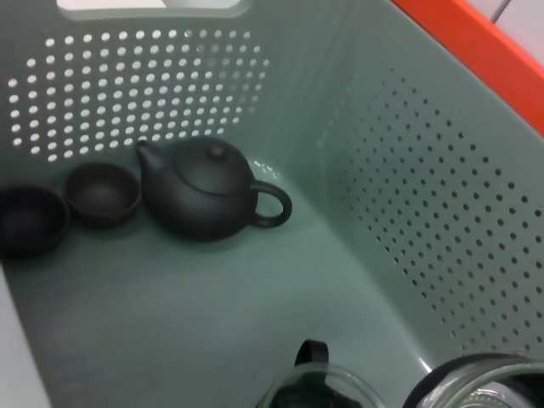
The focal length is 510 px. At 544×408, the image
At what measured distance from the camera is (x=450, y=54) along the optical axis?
0.287m

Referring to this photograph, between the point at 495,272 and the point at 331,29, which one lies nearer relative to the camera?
the point at 495,272

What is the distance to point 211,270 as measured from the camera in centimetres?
35.0

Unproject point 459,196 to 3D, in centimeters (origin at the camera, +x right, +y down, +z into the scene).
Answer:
(10.9, -0.6, 30.9)

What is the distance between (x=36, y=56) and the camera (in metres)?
0.270

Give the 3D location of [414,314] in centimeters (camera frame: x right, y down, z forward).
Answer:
(9.6, 7.6, 36.3)

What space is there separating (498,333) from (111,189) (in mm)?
259

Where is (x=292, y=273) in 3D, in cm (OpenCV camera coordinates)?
(1.1, 4.8, 36.9)

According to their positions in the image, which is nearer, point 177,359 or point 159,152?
point 177,359

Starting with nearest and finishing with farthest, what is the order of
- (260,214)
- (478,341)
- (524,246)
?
(524,246) → (478,341) → (260,214)

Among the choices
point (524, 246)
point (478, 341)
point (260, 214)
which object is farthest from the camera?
point (260, 214)

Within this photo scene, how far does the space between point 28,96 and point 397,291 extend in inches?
10.51

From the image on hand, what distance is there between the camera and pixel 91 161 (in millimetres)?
343

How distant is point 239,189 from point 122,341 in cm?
11.8

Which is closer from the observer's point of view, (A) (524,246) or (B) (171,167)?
(A) (524,246)

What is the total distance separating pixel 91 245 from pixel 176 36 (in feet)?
0.465

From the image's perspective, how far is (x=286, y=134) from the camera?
402 millimetres

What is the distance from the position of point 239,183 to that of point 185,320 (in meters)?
0.095

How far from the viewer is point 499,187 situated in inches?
11.31

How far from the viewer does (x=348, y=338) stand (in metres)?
0.349

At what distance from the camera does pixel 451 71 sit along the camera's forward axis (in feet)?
0.950

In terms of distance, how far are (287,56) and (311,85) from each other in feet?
0.090

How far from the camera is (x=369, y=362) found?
13.46 inches
